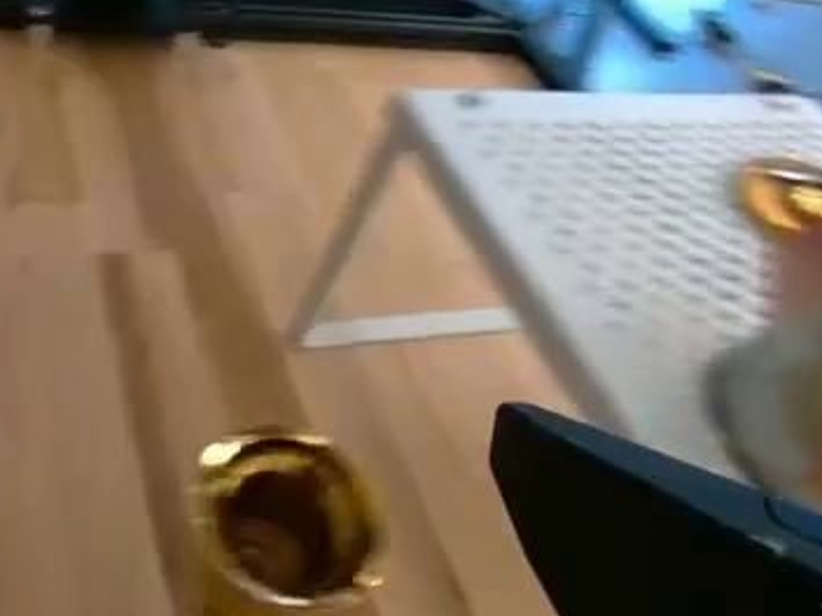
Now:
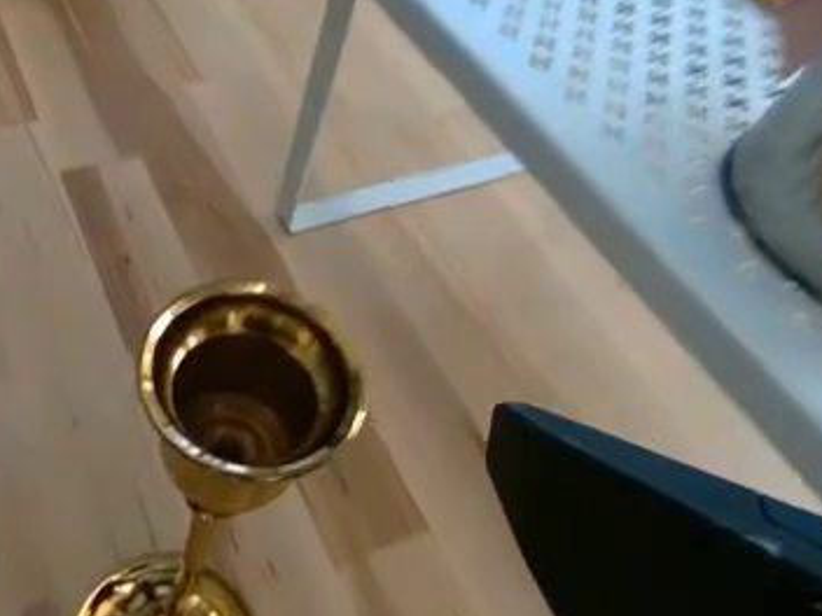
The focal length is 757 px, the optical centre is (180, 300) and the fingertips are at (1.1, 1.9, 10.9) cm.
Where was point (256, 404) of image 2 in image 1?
[284, 535]
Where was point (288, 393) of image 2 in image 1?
[317, 532]
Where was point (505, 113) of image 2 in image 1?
[522, 290]
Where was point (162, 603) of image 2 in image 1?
out of view
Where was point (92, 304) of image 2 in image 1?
[105, 383]
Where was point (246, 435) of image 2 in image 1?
[269, 560]
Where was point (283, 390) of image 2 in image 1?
[309, 528]
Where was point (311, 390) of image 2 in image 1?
[338, 534]
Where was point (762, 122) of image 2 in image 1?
[748, 340]
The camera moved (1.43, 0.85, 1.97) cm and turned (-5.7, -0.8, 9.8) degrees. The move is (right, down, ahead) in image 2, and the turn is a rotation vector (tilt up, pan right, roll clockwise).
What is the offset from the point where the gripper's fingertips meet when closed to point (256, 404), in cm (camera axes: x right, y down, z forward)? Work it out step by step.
Match in image 1: (284, 535)
Lens distortion: small
Corrected for the turn = (284, 535) rotated by (5.7, 0.8, -9.8) degrees = (323, 434)
Disparity in x = 323 - 256 = 67 px
Pixels from centre = 323 - 180 = 143 px
Depth = (focal length * move right - pixels from centre * move ahead) / disparity = (757 * 1.43 - 143 * 1.97) / 67 = (1082.51 - 281.71) / 67 = 800.8 / 67 = 12.0 cm
Right of the camera = (x - centre x) * depth / focal length = (256 - 180) * 12.0 / 757 = 1.2 cm
Down from the camera = (y - centre y) * depth / focal length = (404 - 300) * 12.0 / 757 = 1.6 cm
From the fingertips = (right, down, depth) - fingertips = (1.2, 1.6, 12.0) - (1.1, 1.9, 10.9) = (0.1, -0.3, 1.1) cm
Is that point where the fingertips would close? maybe
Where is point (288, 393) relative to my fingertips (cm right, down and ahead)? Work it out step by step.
Match in image 1: (317, 532)
Lens distortion: small
Corrected for the turn = (317, 532) rotated by (5.7, 0.8, -9.8) degrees = (355, 426)
Disparity in x = 355 - 288 = 67 px
Pixels from centre = 355 - 180 = 175 px
Depth = (focal length * move right - pixels from centre * move ahead) / disparity = (757 * 1.43 - 175 * 1.97) / 67 = (1082.51 - 344.75) / 67 = 737.76 / 67 = 11.0 cm
Right of the camera = (x - centre x) * depth / focal length = (288 - 180) * 11.0 / 757 = 1.6 cm
Down from the camera = (y - centre y) * depth / focal length = (393 - 300) * 11.0 / 757 = 1.4 cm
From the fingertips = (right, down, depth) - fingertips = (1.6, 1.4, 11.0) - (1.1, 1.9, 10.9) = (0.5, -0.5, 0.1) cm
Is that point where the fingertips would close? yes
